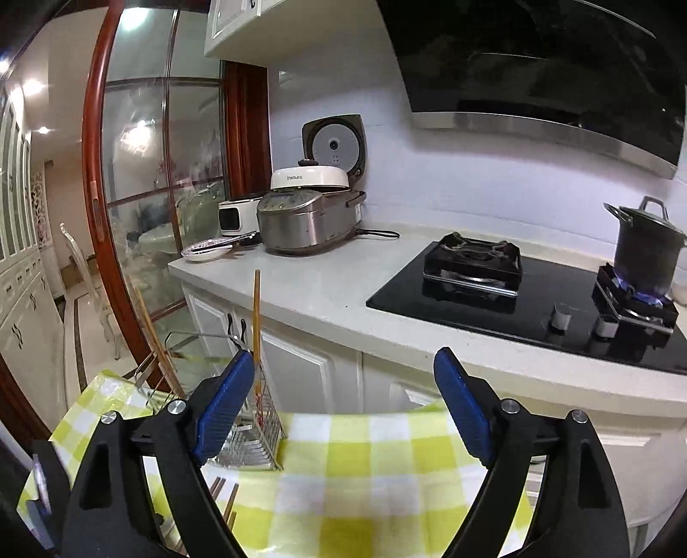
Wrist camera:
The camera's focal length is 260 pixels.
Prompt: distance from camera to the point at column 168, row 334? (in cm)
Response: 98.1cm, roughly.

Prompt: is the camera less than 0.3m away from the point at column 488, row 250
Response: no

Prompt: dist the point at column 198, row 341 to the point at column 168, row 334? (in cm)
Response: They're about 19.1cm apart.

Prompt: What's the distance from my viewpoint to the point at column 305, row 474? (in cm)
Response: The point at column 305, row 474 sits about 26.8cm away.

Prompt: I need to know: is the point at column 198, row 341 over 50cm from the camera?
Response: yes

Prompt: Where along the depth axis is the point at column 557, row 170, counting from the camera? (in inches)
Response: It's about 21.8in away.

